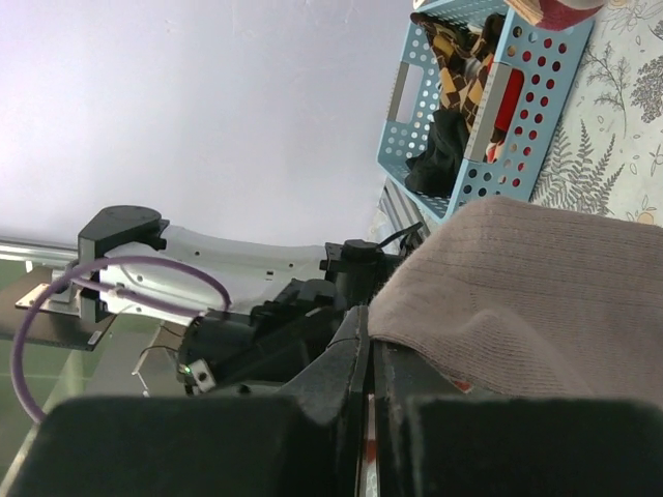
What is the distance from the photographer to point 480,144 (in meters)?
0.367

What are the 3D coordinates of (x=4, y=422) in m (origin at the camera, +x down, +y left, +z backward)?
(1.275, 2.370, -3.475)

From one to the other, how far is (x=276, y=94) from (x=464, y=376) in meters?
0.744

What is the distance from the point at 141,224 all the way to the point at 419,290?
0.430 m

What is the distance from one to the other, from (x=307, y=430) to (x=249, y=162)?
0.833 metres

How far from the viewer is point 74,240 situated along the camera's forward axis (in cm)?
89.9

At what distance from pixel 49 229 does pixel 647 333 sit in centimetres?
97.7

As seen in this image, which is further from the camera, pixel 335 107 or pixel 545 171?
pixel 335 107

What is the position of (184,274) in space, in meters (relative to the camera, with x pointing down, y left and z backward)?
(0.026, 0.139, -0.445)

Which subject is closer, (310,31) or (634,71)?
(634,71)

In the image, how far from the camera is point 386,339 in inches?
4.09

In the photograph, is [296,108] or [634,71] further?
[296,108]

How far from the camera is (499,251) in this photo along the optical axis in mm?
139

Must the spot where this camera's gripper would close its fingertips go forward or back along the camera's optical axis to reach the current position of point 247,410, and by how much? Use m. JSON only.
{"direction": "back", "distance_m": 0.114}

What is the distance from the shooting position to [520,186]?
0.402 meters

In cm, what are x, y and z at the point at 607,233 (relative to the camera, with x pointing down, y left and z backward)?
(-0.5, -9.5, -14.5)

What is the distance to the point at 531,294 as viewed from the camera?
136mm

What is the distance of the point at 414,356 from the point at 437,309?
32mm

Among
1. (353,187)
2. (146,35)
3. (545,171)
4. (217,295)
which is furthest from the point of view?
(353,187)

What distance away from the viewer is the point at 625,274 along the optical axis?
0.142 metres

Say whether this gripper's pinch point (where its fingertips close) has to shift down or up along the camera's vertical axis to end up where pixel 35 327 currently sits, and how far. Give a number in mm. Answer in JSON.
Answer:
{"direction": "down", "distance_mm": 120}

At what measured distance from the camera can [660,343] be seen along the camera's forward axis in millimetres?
141

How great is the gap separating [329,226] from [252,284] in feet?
1.614

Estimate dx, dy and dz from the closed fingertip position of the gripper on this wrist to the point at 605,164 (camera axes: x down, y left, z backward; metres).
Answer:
(-0.085, -0.197, -0.177)

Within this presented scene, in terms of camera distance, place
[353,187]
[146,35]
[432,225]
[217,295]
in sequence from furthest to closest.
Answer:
[353,187]
[146,35]
[432,225]
[217,295]

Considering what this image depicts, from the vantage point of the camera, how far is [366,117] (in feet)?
2.650

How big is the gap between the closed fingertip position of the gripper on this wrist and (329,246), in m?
0.438
